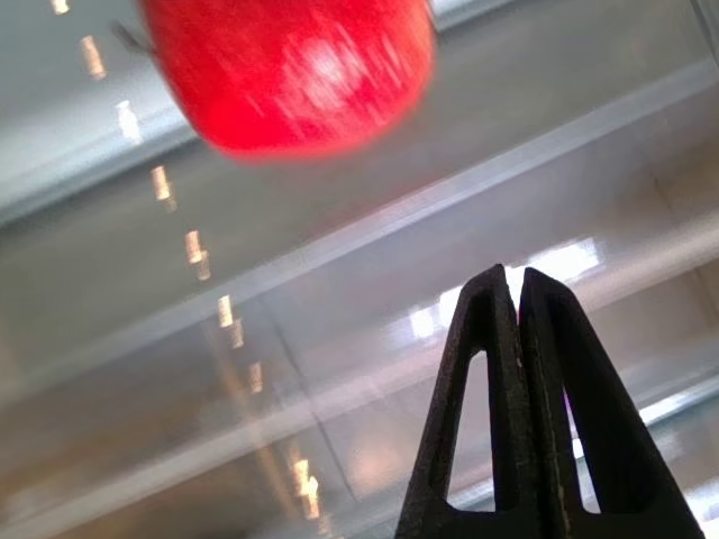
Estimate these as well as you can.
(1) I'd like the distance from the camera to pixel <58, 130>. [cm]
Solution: 28.9
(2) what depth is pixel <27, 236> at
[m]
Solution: 0.310
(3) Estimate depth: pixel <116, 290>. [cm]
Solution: 30.5
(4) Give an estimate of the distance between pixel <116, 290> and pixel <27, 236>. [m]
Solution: 0.042
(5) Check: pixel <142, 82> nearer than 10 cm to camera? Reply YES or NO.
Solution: NO
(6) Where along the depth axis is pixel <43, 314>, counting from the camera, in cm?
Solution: 30.9
